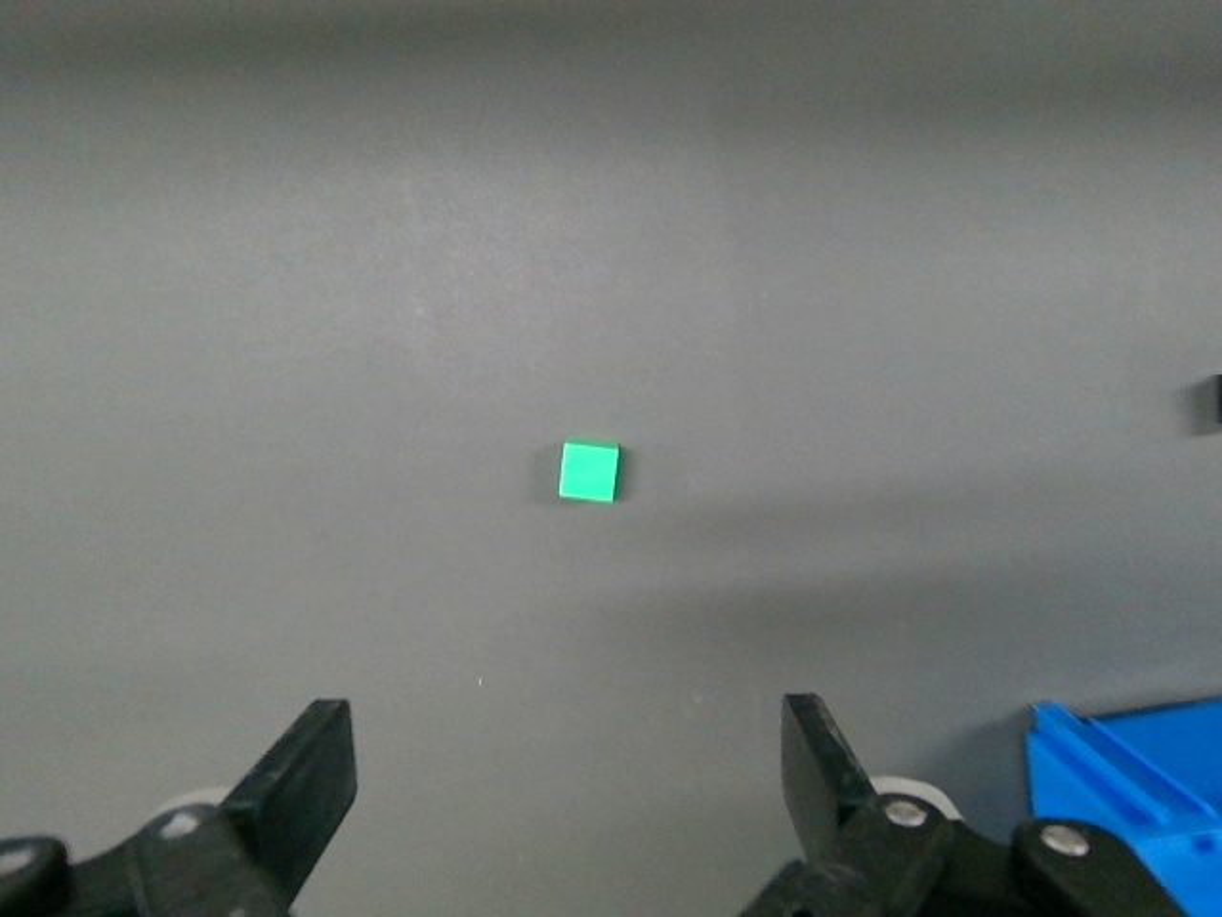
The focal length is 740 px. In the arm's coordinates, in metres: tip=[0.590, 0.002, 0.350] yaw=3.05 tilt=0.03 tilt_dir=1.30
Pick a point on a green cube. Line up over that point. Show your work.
Green cube: pixel (590, 470)
Going straight down, the gripper lands at: (604, 504)
Gap right in the picture ≈ -0.009 m
Gap up in the picture ≈ 0.022 m
Picture right, in the arm's axes = (cos(yaw), sin(yaw)) = (cos(3.05), sin(3.05)) = (-0.996, 0.091)
Picture up, in the arm's axes = (-sin(yaw), cos(yaw)) = (-0.091, -0.996)
Move = gap right × picture right + gap up × picture up = -0.009 × (-0.996, 0.091) + 0.022 × (-0.091, -0.996) = (0.007, -0.023) m
Goal = tip + move = (0.590, 0.002) + (0.007, -0.023) = (0.597, -0.021) m
Distance to move = √(0.007² + (-0.023)²) = 0.024 m
Lined up before the move (within 0.02 m)? 0.024 ≥ 0.02, so no
